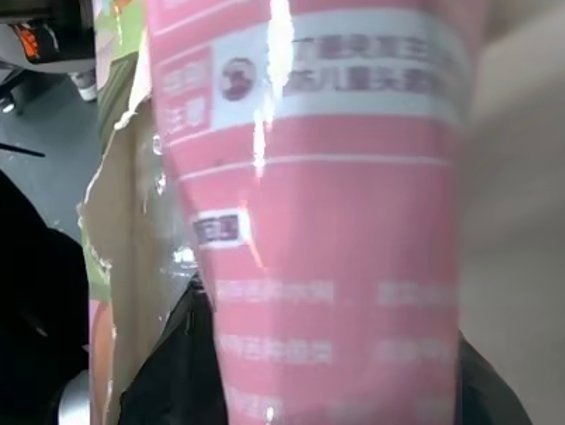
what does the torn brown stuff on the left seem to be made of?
it seems to be made of cardboard.
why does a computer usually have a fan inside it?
the fan moves air through to keep the parts from overheating.
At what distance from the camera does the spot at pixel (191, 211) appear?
6.1 centimeters
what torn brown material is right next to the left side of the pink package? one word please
cardboard
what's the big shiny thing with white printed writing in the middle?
it looks like a plastic packet or bag with printed labels on it.
